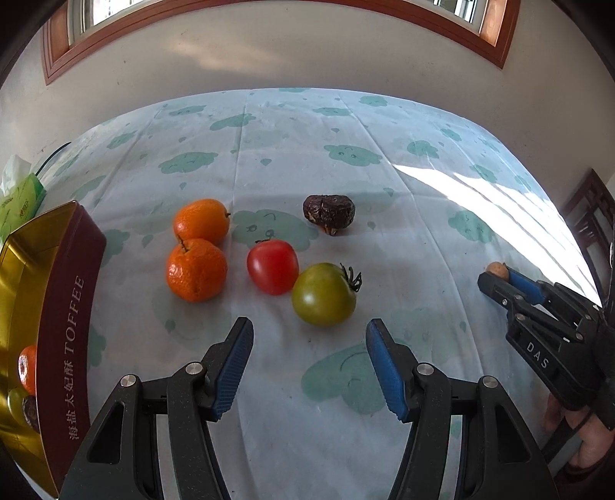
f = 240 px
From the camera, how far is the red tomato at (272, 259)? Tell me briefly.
Around 13.5 cm.
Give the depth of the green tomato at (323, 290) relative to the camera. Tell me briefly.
Its depth is about 12.3 cm.
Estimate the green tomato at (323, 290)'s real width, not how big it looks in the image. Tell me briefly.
It measures about 3.5 cm.
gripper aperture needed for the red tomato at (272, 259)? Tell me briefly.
About 3.0 cm across.
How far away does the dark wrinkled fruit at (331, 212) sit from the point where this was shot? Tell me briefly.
It's 16.0 cm away.
